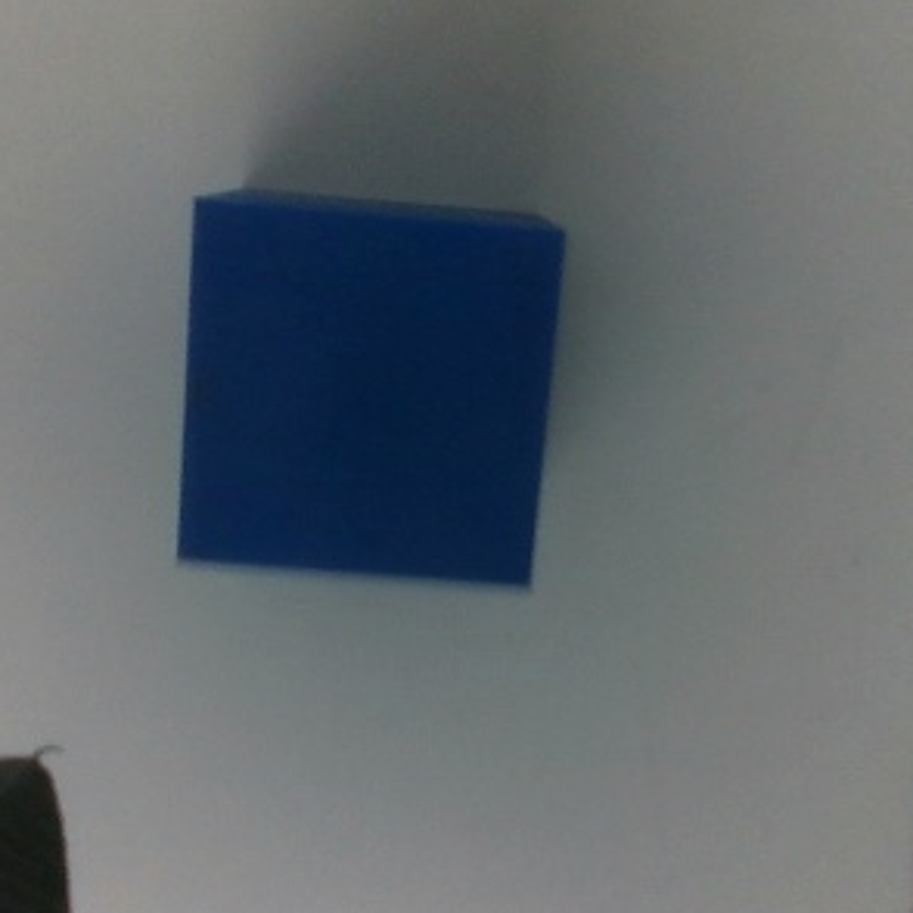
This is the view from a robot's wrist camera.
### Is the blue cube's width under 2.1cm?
No

